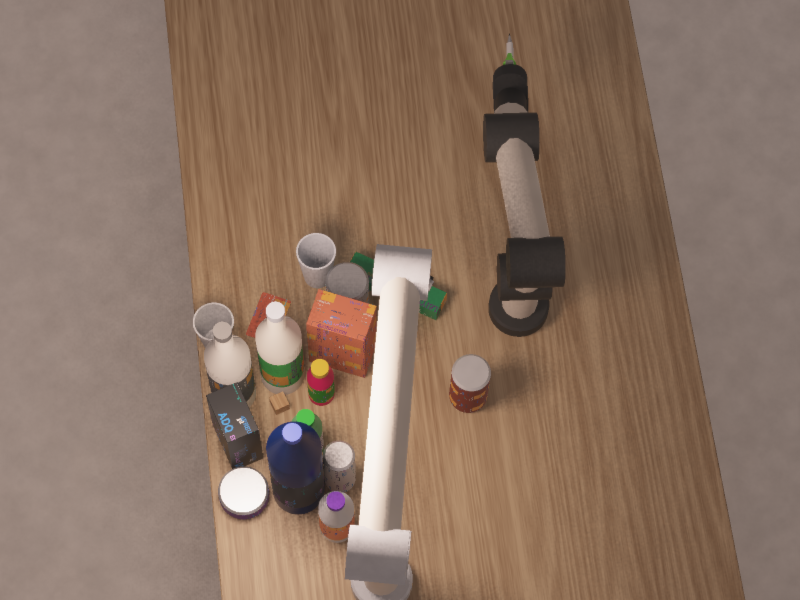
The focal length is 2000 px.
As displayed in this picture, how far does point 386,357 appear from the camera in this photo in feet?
9.655

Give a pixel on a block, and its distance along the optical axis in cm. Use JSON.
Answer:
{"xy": [279, 403], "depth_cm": 341.5}

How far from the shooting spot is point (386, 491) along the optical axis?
111.76 inches

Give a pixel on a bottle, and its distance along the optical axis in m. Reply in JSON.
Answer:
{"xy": [296, 467], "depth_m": 3.144}

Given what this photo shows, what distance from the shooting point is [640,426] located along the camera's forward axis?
343.6 centimetres

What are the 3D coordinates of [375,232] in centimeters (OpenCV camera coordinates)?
(-4.4, -12.0, 356.5)

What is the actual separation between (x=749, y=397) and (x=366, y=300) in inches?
46.71

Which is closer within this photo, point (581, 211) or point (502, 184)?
point (502, 184)

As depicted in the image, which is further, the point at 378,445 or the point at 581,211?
the point at 581,211

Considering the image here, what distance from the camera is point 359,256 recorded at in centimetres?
350.7

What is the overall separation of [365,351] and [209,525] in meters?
0.964

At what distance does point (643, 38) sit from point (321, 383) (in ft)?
5.334

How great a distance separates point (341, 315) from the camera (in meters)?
3.310

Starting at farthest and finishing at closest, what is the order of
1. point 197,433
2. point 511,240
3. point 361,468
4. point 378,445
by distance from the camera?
point 197,433, point 361,468, point 511,240, point 378,445

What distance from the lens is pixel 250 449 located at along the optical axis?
3331 millimetres

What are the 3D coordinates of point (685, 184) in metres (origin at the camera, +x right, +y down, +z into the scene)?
(0.640, -0.259, 4.478)

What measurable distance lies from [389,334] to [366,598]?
0.546 m

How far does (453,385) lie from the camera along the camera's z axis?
3357 millimetres

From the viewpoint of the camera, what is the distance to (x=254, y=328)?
3493 mm
